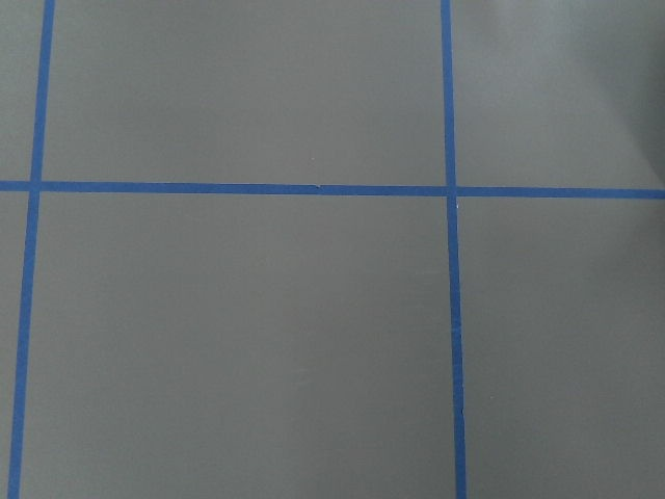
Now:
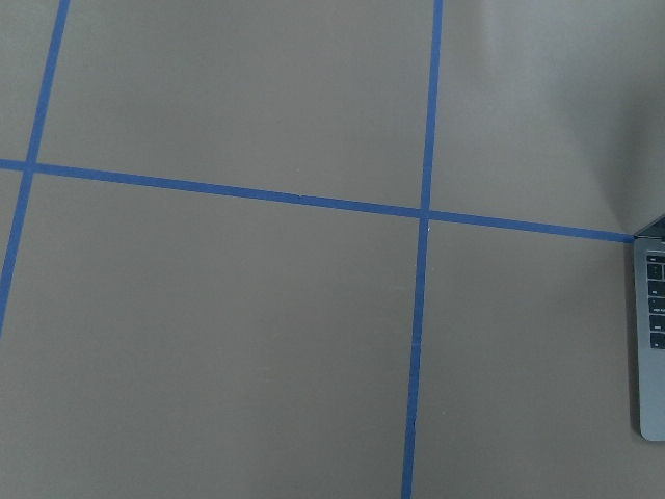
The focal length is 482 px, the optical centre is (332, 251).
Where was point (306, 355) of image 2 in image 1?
[341, 352]
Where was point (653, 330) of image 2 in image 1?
out of view
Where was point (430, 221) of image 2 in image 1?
[458, 198]
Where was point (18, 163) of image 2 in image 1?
[22, 183]
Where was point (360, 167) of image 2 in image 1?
[377, 149]
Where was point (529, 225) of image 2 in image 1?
[564, 191]
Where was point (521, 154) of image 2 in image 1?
[548, 116]
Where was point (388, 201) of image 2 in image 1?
[411, 181]
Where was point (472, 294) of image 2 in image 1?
[510, 271]
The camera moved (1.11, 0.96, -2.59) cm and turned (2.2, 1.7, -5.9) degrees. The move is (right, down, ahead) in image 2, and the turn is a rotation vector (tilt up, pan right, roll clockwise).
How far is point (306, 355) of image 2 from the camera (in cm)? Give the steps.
In image 1: (341, 352)
Lens distortion: small
Corrected for the turn = (341, 352) rotated by (-2.2, -1.7, 5.9) degrees = (315, 371)
Shift in y = 371 - 355 = 16 px
Pixels from centre = 371 - 251 = 120 px
Depth = (focal length × move down - pixels from centre × move ahead) / shift = (482 × 0.96 - 120 × (-2.59)) / 16 = (462.72 - (-310.8)) / 16 = 773.52 / 16 = 48.3 cm
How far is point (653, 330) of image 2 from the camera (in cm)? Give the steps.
In image 1: out of view, so can't triangulate
Estimated depth ≈ 51.3 cm
